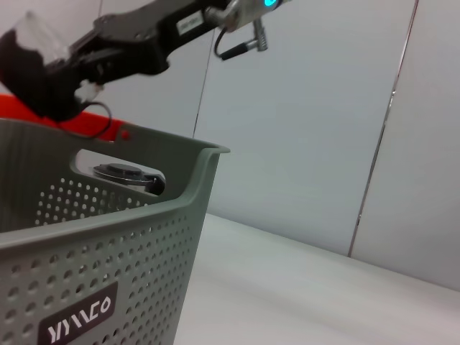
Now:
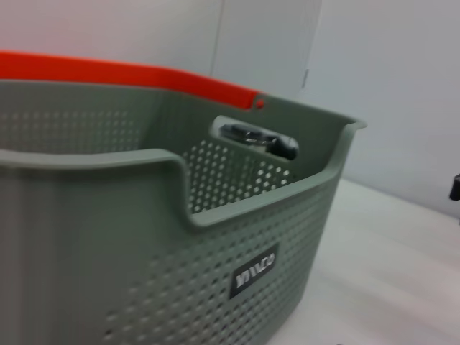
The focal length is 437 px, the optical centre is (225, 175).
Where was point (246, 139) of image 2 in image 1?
[123, 179]
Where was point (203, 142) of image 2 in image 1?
[62, 180]
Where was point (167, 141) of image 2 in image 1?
[20, 180]
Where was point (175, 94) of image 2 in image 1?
[28, 126]
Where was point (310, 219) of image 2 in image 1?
[166, 255]
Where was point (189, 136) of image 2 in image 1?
[46, 173]
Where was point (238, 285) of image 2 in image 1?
[52, 340]
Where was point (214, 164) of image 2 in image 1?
[76, 204]
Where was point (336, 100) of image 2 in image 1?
[226, 144]
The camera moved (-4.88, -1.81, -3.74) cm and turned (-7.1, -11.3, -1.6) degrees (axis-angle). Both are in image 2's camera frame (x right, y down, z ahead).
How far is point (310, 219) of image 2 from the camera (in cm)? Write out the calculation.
Match in image 1: (166, 255)
Lens distortion: small
Corrected for the turn = (166, 255) rotated by (7.1, 11.3, 1.6) degrees = (251, 199)
Parallax in x = 251 - 310 = -59 px
Pixels from centre = 251 - 225 = 26 px
Depth = (focal length * move right - pixels from centre * move ahead) / parallax = (437 * (-4.88) - 26 * (-3.74)) / (-59) = (-2132.56 - (-97.24)) / (-59) = -2035.32 / (-59) = 34.5 cm
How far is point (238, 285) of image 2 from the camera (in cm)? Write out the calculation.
Match in image 1: (52, 340)
Lens distortion: small
Corrected for the turn = (52, 340) rotated by (7.1, 11.3, 1.6) degrees = (147, 270)
Parallax in x = 147 - 238 = -91 px
Pixels from centre = 147 - 225 = -78 px
Depth = (focal length * move right - pixels from centre * move ahead) / parallax = (437 * (-4.88) - (-78) * (-3.74)) / (-91) = (-2132.56 - 291.72) / (-91) = -2424.28 / (-91) = 26.6 cm
